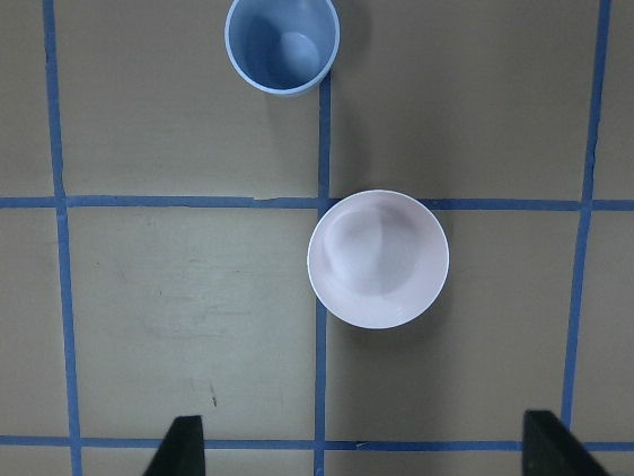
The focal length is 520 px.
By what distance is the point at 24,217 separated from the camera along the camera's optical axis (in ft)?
1.578

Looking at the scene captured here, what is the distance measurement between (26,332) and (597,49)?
58.2 centimetres

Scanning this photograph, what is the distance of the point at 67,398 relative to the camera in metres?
0.509

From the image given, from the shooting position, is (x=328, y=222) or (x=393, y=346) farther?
(x=393, y=346)

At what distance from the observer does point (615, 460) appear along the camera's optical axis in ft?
1.696

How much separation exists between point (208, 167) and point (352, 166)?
0.131 m

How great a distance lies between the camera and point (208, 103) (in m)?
0.465

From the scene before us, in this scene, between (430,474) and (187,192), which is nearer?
(187,192)

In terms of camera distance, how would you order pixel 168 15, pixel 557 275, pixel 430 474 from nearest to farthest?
pixel 168 15
pixel 557 275
pixel 430 474

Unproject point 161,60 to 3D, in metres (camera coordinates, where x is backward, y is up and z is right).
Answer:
(-0.459, 0.156, -0.136)

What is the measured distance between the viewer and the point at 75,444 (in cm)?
51.6

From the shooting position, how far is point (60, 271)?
0.489 metres

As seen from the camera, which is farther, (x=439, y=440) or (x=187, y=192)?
(x=439, y=440)

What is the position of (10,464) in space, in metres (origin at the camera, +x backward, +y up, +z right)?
(-0.520, -0.225, -0.305)

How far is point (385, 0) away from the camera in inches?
17.75

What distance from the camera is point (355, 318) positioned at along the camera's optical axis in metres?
0.457

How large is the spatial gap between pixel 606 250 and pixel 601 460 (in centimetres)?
21.3

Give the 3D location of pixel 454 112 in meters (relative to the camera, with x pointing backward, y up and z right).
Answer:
(-0.465, 0.112, 0.122)

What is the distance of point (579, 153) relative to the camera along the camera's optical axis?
470mm

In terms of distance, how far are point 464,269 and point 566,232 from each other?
0.325 feet

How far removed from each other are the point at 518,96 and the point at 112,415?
48.4 cm

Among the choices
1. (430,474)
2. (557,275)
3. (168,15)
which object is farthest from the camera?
(430,474)

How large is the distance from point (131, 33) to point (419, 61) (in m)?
0.252
